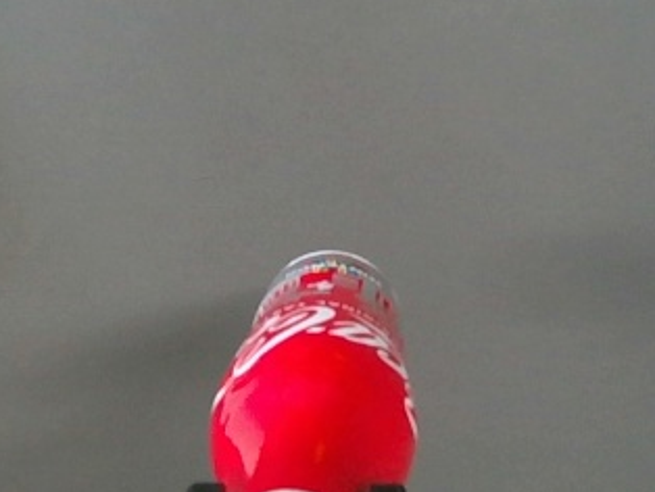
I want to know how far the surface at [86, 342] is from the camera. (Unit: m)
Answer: About 0.494 metres
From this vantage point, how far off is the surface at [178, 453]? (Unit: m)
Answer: About 0.510 metres
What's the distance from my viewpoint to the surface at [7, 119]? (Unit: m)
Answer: About 0.467 metres
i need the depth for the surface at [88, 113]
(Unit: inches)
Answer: About 18.3 inches
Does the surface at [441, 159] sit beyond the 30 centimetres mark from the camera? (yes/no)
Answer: Yes
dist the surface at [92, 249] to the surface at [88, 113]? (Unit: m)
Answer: About 0.080 metres
